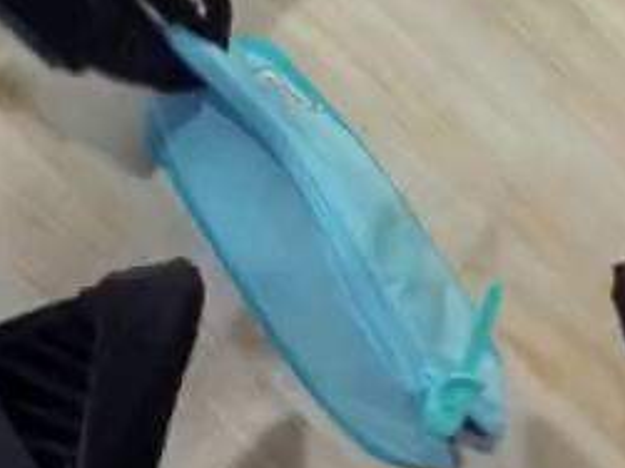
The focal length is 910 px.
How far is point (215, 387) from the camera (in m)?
0.420
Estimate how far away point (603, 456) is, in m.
0.431
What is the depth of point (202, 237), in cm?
44.1
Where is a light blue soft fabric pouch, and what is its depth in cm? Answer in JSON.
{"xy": [377, 327], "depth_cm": 35.2}
